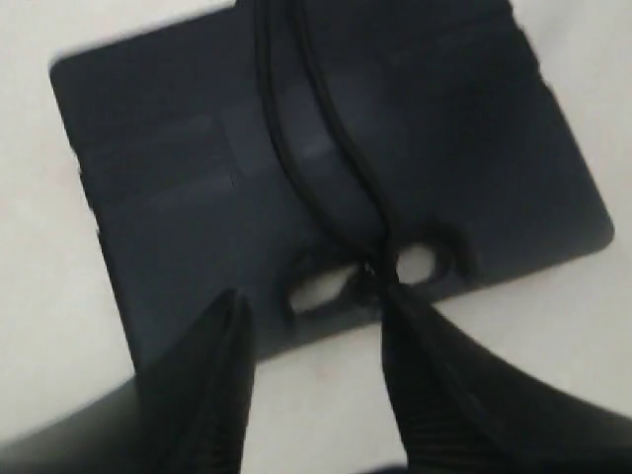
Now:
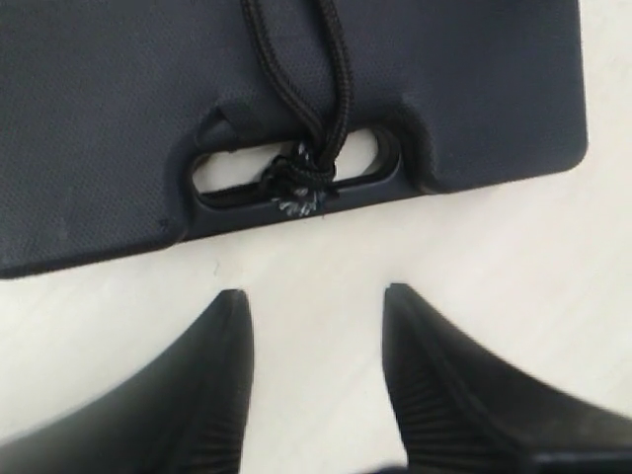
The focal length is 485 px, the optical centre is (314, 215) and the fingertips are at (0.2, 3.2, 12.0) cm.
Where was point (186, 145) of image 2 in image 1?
[281, 273]
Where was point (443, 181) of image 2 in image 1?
[488, 272]
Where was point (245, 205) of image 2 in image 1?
[331, 313]
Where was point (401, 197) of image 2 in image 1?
[459, 293]
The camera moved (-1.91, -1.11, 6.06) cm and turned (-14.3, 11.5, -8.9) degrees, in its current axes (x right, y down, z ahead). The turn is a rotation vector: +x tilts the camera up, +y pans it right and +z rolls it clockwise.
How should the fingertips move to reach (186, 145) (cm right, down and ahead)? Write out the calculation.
Same point in image 1: (281, 273)
Lens distortion: small
Corrected for the turn = (281, 273) rotated by (14.3, -11.5, 8.9) degrees = (181, 137)
Shift in y = 137 − 145 = -8 px, too small to triangulate
Depth by eye ≈ 19.8 cm
Right of the camera = (x − centre x) × depth / focal length = (186 − 314) × 19.8 / 485 = -5.2 cm
Down from the camera = (y − centre y) × depth / focal length = (145 − 215) × 19.8 / 485 = -2.9 cm
Offset = (right, down, depth) − fingertips = (-5.2, -2.9, 19.8) − (0.2, 3.2, 12.0) = (-5.4, -6.1, 7.8) cm
If I closed now, would that point be between the fingertips? no
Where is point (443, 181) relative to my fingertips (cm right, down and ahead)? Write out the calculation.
Same point in image 1: (488, 272)
Lens distortion: small
Corrected for the turn = (488, 272) rotated by (14.3, -11.5, 8.9) degrees = (383, 168)
Shift in x = 383 − 443 = -60 px
Pixels from centre = 383 − 314 = 69 px
Depth = (focal length × move right − pixels from centre × move ahead) / shift = (485 × (-1.91) − 69 × 6.06) / (-60) = (-926.35 − 418.14) / (-60) = -1344.49 / (-60) = 22.4 cm
Right of the camera = (x − centre x) × depth / focal length = (443 − 314) × 22.4 / 485 = 6.0 cm
Down from the camera = (y − centre y) × depth / focal length = (181 − 215) × 22.4 / 485 = -1.6 cm
Offset = (right, down, depth) − fingertips = (6.0, -1.6, 22.4) − (0.2, 3.2, 12.0) = (5.8, -4.8, 10.4) cm
If I closed now, would that point be between the fingertips? no
